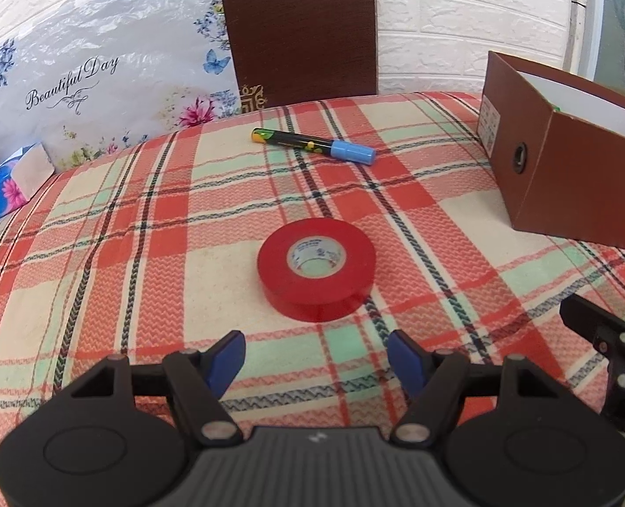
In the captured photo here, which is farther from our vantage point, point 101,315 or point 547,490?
point 101,315

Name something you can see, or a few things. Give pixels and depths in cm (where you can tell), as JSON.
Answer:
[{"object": "red tape roll", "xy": [316, 267], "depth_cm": 19.7}, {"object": "brown open box", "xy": [579, 186], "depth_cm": 18.0}, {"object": "blue tissue pack", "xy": [5, 191]}, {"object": "blue cap", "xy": [353, 153], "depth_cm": 30.2}]

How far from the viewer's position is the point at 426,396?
7.0cm

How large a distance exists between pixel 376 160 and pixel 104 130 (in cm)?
39.1

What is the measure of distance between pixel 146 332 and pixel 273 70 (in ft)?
1.25

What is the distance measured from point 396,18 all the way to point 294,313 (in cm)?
47.5

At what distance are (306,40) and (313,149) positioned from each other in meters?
0.20

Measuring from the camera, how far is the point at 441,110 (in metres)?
0.38

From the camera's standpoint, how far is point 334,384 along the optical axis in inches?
6.17

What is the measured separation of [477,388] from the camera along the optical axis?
0.280 feet

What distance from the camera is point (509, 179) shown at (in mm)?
241

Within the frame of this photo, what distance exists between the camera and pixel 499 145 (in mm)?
265

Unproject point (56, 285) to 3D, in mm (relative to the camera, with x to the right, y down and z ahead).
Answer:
(-219, 26, 217)

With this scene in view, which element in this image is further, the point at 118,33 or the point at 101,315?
the point at 118,33

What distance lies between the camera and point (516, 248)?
212 millimetres

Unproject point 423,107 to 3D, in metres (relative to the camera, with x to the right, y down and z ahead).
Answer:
(0.145, -0.193, 0.384)

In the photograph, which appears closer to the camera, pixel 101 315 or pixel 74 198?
pixel 101 315

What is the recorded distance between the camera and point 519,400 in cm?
6.1
